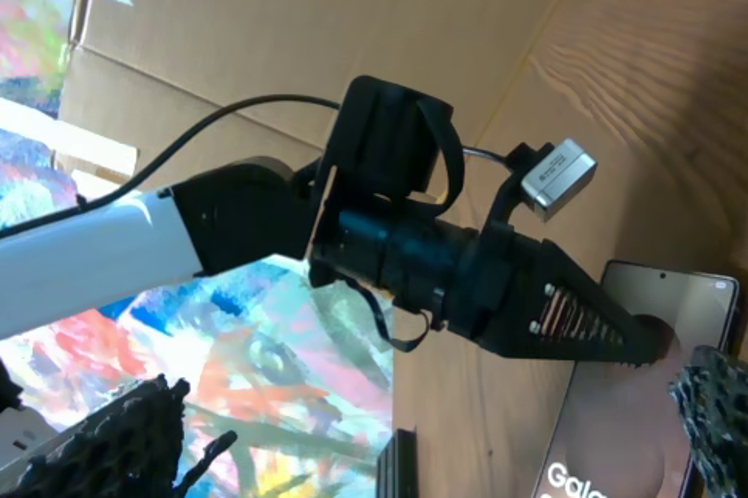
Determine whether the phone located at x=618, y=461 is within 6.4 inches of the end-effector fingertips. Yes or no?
no
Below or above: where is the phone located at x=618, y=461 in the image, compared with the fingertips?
below
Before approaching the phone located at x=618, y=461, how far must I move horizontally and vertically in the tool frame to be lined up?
right: 4.2 inches; down: 6.0 inches
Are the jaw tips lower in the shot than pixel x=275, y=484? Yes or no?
no
